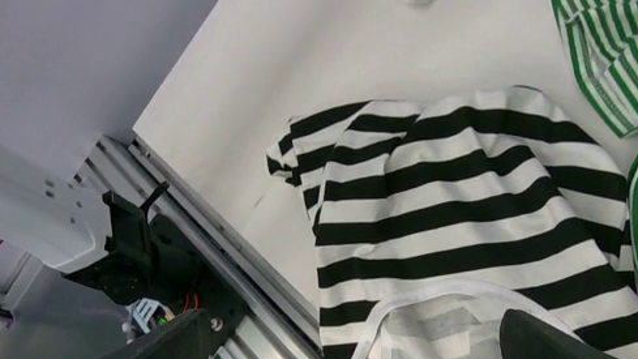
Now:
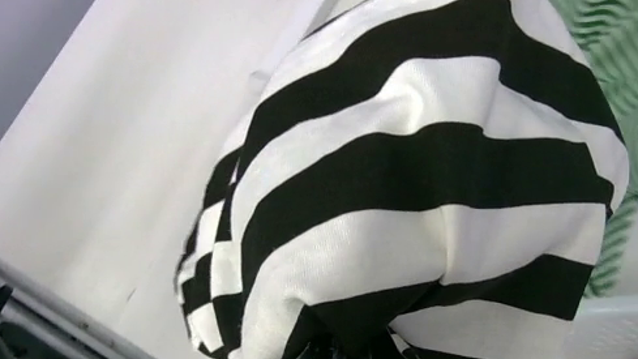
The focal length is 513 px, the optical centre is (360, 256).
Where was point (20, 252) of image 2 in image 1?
[181, 157]
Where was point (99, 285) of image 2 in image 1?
[236, 191]
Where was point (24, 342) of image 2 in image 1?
[170, 233]
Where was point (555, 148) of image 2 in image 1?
moved
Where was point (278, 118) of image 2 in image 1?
moved
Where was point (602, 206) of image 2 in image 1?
moved
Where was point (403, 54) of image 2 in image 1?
moved
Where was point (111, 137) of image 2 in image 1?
[265, 54]
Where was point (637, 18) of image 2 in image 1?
out of view
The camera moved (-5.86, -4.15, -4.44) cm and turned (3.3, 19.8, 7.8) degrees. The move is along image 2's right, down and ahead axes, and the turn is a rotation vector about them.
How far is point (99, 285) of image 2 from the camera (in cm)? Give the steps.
Match in image 1: (236, 191)
Lens distortion: small
With the camera's turn undone = (236, 191) rotated by (-3.3, -19.8, -7.8) degrees = (16, 246)
Parallax in x = 16 - 99 = -83 px
Pixels from centre = 16 - 360 = -344 px
Depth = (focal length · move right - pixels from centre · move ahead) / parallax = (513 · (-5.86) - (-344) · (-4.44)) / (-83) = (-3006.18 - 1527.36) / (-83) = -4533.54 / (-83) = 54.6 cm
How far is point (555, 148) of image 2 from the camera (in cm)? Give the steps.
Match in image 1: it moved, so can't triangulate
Depth ≈ 11.6 cm
